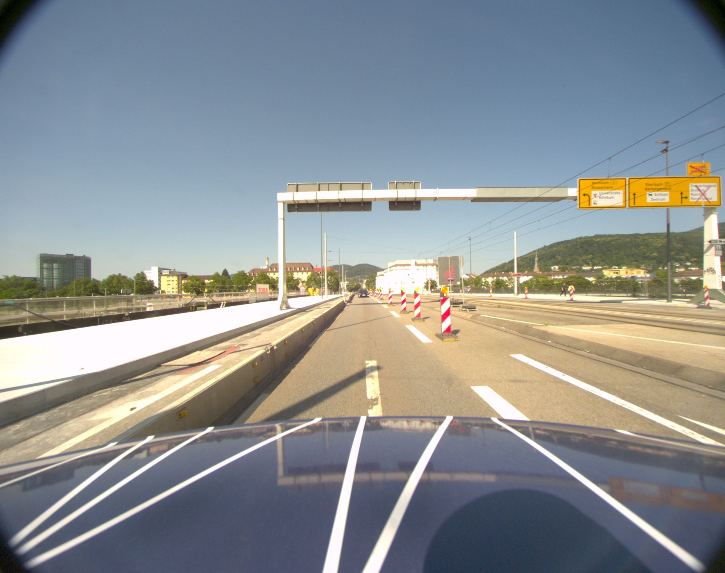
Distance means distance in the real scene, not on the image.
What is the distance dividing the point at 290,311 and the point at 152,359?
1083 centimetres

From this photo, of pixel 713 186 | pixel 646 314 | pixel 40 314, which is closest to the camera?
pixel 40 314

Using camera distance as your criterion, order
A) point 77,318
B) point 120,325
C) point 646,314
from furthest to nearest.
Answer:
point 646,314 > point 120,325 > point 77,318

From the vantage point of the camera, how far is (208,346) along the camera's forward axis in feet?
24.8

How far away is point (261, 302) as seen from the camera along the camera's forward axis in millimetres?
26288

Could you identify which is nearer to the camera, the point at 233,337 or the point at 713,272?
the point at 233,337

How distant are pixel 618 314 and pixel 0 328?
21785mm

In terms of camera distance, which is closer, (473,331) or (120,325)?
(473,331)

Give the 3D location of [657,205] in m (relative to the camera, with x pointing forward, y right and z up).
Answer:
(16.54, 19.09, 5.45)

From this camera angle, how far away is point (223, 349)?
25.4ft

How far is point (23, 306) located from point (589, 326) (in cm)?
1806

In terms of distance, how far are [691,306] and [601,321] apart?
1587 cm

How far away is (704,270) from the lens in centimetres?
1715

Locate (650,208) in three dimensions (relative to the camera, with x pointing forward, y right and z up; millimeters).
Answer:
(16364, 18403, 5179)

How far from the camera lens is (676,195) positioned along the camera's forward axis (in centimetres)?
1655

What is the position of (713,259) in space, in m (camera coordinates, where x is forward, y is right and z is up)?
(16.56, 22.75, 1.95)

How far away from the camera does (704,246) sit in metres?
17.1

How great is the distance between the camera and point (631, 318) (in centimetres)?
966

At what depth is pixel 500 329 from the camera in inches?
345

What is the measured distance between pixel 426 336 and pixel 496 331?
2508mm

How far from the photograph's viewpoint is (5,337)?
7.60 metres

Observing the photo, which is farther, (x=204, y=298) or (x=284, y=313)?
(x=204, y=298)

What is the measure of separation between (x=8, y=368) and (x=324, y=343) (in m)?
6.44
